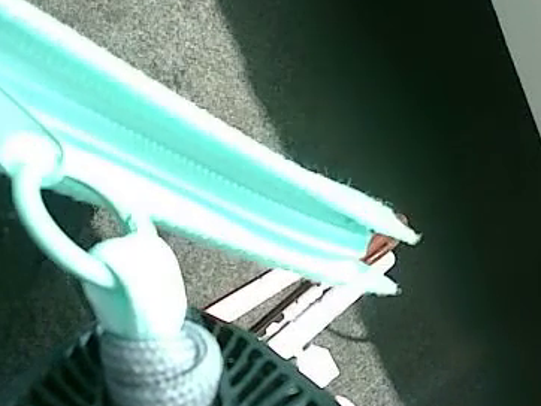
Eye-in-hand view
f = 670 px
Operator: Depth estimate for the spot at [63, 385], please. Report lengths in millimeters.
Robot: 105 mm from the camera.
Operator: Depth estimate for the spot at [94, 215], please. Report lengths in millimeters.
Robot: 313 mm from the camera.
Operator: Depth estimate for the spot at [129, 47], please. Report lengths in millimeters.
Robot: 326 mm from the camera.
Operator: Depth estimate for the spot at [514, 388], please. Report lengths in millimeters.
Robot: 433 mm from the camera.
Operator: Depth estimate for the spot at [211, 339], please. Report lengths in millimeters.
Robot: 112 mm from the camera.
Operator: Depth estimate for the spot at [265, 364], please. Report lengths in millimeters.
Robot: 112 mm from the camera.
